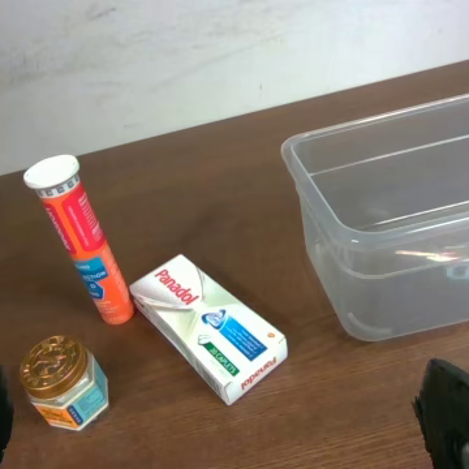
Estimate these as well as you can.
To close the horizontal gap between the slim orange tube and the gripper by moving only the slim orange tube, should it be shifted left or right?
right
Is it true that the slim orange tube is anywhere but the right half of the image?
yes
